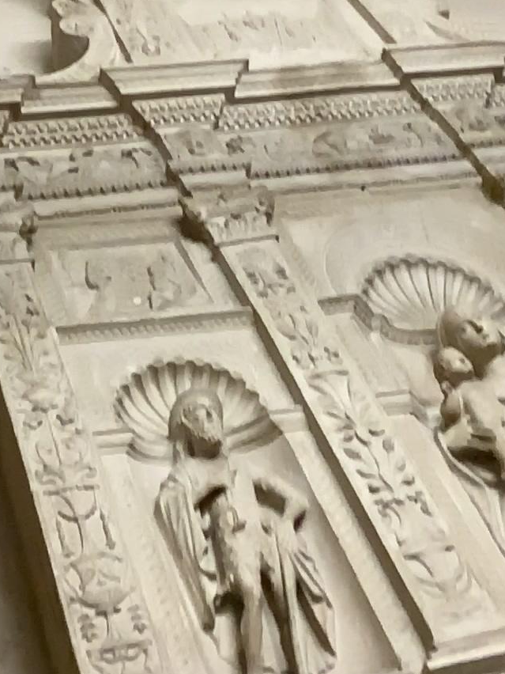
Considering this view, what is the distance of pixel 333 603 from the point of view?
2190 mm

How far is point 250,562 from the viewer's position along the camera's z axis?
7.26 feet

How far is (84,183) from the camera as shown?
9.80 feet

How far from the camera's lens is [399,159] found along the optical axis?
3242 mm

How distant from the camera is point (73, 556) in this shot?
210 cm

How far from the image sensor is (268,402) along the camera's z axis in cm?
254

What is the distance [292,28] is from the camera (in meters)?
3.67

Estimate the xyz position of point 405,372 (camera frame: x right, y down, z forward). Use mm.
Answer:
(317, 72, 2683)

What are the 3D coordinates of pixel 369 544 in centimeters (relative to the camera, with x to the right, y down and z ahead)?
(20, 36, 226)

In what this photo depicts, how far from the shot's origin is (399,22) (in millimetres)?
3649

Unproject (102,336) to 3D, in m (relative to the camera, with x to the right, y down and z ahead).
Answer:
(-0.31, 0.00, 2.59)

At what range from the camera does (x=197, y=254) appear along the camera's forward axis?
284 centimetres
